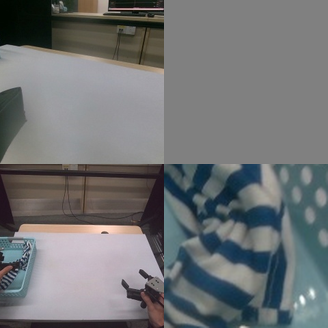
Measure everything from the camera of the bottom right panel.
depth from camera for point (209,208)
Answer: About 6.7 inches.
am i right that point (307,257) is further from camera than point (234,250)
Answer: Yes.
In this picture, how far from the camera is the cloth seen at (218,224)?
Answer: About 6.3 inches.
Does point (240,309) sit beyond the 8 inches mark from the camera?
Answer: No.
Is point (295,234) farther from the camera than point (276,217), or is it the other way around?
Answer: Point (295,234).
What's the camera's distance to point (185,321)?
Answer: About 5.2 inches.
